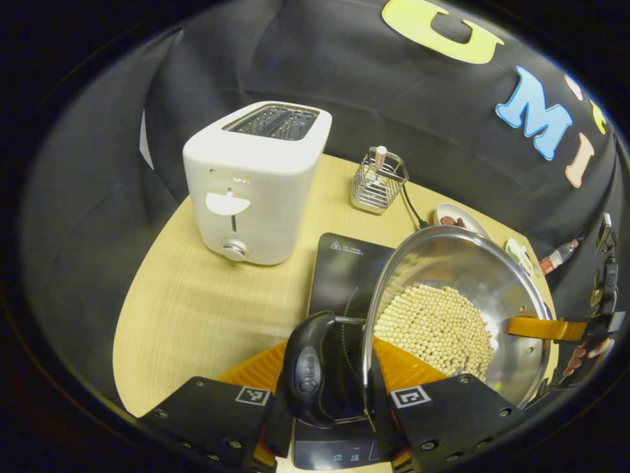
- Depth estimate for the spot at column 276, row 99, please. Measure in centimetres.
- 38.9 centimetres.
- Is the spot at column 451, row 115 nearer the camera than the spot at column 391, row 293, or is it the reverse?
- The spot at column 391, row 293 is nearer.
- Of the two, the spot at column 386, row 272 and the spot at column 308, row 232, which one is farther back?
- The spot at column 308, row 232 lies farther out.
